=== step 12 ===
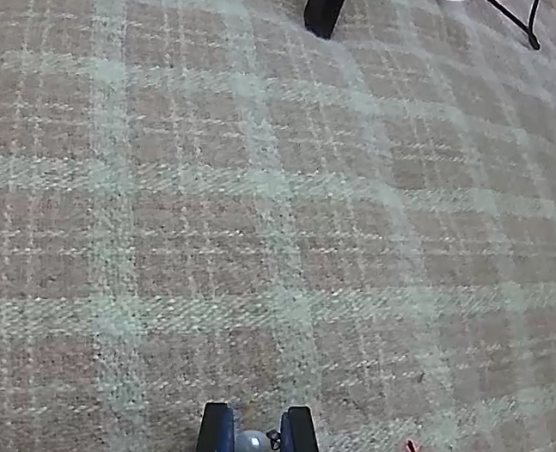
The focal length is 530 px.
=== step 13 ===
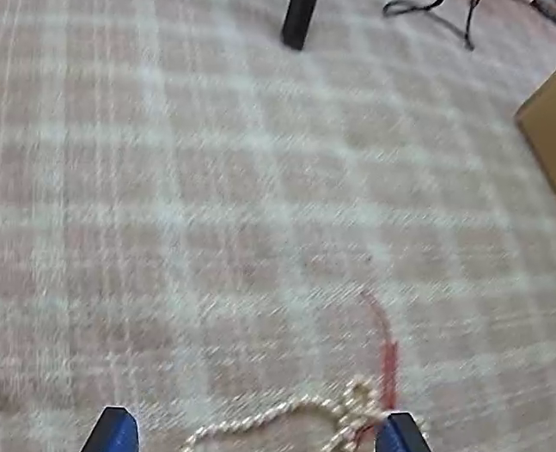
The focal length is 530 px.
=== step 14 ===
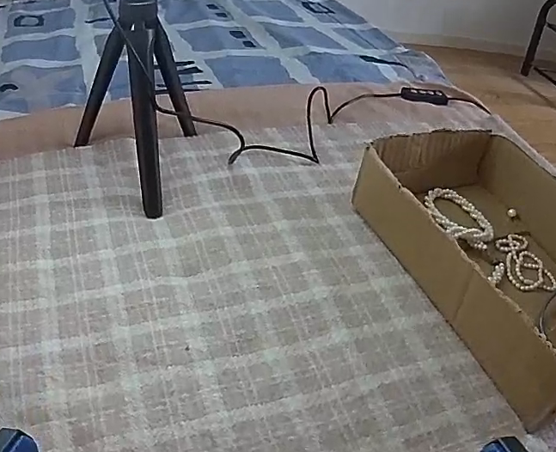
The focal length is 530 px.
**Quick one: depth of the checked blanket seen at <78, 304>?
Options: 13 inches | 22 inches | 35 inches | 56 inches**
13 inches

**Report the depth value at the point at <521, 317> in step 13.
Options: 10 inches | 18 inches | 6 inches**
10 inches

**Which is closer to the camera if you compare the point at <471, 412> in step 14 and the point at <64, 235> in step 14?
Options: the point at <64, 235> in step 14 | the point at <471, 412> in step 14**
the point at <471, 412> in step 14

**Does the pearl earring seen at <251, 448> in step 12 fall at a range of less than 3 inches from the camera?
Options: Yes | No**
No

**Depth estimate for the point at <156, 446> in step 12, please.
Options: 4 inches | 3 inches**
4 inches

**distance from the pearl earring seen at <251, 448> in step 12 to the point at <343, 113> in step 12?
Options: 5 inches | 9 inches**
5 inches

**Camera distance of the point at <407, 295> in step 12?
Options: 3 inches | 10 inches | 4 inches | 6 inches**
6 inches

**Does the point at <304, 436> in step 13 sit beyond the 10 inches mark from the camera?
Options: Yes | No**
No

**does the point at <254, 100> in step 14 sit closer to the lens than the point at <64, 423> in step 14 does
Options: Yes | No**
No

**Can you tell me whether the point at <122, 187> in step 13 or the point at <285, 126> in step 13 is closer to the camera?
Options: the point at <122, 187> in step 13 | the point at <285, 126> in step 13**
the point at <122, 187> in step 13

